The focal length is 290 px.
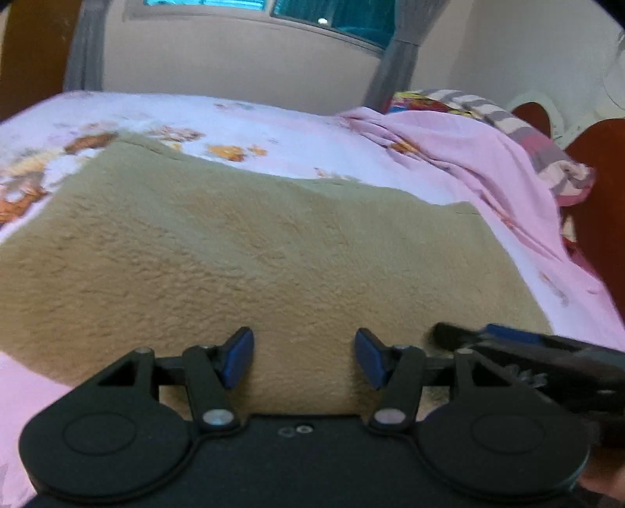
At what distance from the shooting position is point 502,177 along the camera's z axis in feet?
1.837

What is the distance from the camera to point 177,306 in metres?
0.139

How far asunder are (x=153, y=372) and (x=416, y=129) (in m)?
0.802

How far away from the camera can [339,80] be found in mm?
1426

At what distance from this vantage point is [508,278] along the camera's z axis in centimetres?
27.8

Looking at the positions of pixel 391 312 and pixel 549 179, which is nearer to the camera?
pixel 391 312

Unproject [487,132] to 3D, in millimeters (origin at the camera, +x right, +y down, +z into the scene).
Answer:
(454, -339, 574)

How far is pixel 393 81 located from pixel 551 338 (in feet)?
5.435

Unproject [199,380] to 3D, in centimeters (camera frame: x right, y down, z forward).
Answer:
(-3.2, 3.3, 7.8)

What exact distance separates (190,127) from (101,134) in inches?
7.38

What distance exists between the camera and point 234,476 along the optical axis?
0.142ft

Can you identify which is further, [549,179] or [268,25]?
[268,25]

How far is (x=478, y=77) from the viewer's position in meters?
1.188

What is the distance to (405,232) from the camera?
0.842 feet

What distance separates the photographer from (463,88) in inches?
52.03

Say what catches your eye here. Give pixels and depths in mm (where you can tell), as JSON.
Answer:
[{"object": "tan fleece cloth", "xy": [254, 250]}, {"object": "crumpled pink blanket", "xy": [468, 156], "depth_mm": 584}, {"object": "pink floral sheet", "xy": [273, 132], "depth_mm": 601}]

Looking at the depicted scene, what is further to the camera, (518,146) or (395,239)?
(518,146)

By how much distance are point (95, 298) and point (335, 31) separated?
1.777 meters
